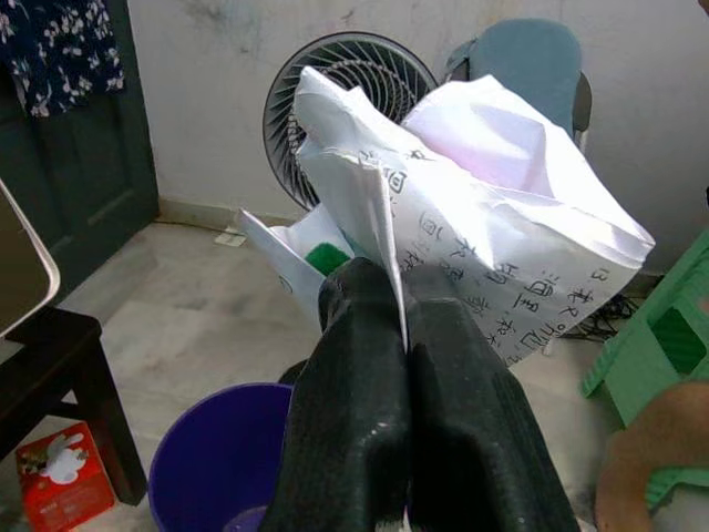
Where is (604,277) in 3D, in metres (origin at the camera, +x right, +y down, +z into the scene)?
(0.050, 0.003, 0.089)

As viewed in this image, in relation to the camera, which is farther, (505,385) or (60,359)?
(60,359)

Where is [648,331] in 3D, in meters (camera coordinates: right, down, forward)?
(0.605, 0.140, 0.913)

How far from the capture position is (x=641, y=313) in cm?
94.1

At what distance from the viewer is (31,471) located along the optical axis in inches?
29.18

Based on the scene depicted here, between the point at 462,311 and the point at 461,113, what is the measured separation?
0.050 metres

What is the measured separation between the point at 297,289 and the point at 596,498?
0.983 metres

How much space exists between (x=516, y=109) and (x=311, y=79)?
0.046 meters

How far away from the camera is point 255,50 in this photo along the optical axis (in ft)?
4.184

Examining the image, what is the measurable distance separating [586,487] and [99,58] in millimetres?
1441

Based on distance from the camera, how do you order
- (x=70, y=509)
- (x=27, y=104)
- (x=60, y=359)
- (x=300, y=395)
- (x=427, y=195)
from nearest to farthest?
(x=300, y=395) → (x=427, y=195) → (x=60, y=359) → (x=70, y=509) → (x=27, y=104)

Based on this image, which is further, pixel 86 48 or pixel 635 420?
pixel 86 48

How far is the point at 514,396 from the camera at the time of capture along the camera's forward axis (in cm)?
6.2

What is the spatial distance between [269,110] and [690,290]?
33.17 inches

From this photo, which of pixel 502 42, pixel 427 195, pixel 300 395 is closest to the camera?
pixel 300 395

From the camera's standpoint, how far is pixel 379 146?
0.308ft

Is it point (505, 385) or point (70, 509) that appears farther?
point (70, 509)

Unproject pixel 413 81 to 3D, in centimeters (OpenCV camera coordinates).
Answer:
(7.8, -23.1, 56.9)

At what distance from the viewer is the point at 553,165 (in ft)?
0.314

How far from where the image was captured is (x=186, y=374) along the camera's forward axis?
1.026 meters

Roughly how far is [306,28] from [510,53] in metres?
0.547

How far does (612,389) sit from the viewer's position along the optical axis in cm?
97.7

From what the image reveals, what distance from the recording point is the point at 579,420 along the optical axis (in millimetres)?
1005
